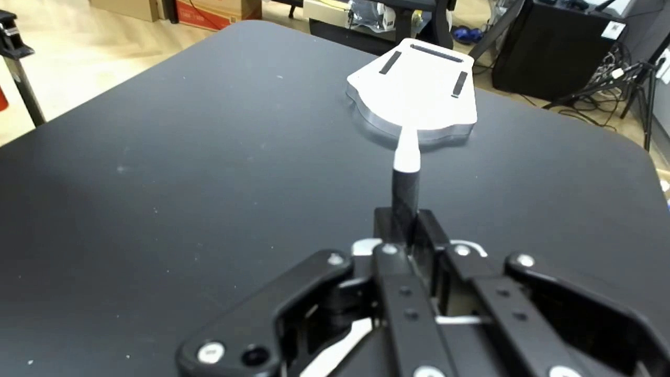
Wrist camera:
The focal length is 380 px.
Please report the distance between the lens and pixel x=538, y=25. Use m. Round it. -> Maybe 2.06 m.
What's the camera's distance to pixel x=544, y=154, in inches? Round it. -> It's about 21 in away.
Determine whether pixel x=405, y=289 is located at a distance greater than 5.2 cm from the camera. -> yes
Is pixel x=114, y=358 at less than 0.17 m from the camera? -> no
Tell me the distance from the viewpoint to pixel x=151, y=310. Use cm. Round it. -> Close to 29 cm.
